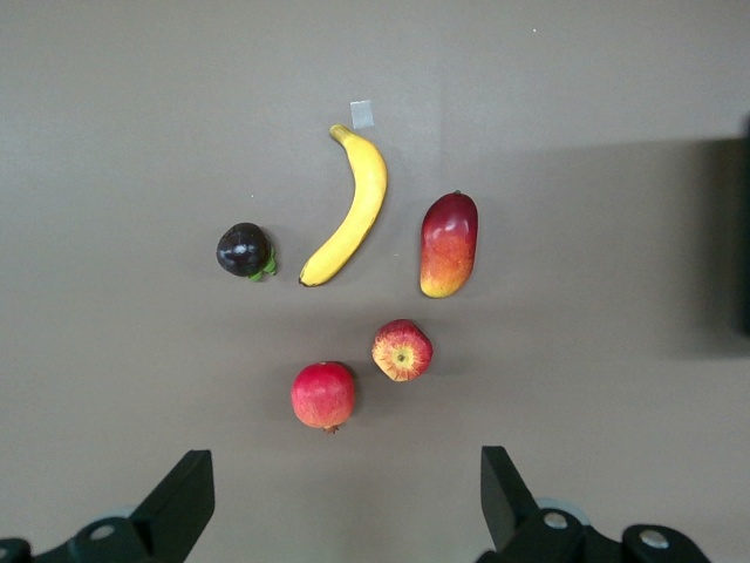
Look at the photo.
[request] Left or right: where is the banana relative to the jaws?
A. left
B. right
[reply] A
[request] Compute the distance along the gripper's forward axis from the finger tips to the apple at (x=402, y=348).
A. 13.7 inches
B. 20.1 inches
C. 6.3 inches
D. 9.3 inches
[reply] A
[request] Is the apple at (x=402, y=348) to your left, gripper-wise?
A. Yes
B. No
[reply] B
[request] In the approach direction, what's the distance between the fingertips and the banana?
A. 2.5 inches
B. 8.0 inches
C. 4.5 inches
D. 14.3 inches
[reply] D
